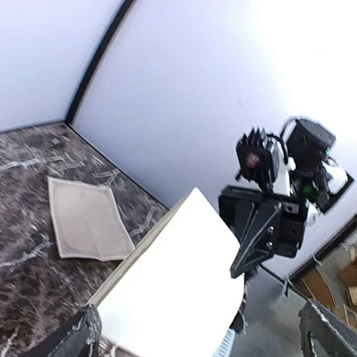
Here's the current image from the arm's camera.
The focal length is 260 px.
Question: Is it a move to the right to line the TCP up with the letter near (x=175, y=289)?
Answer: Nope.

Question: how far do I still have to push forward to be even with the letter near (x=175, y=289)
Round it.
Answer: 7 centimetres ahead.

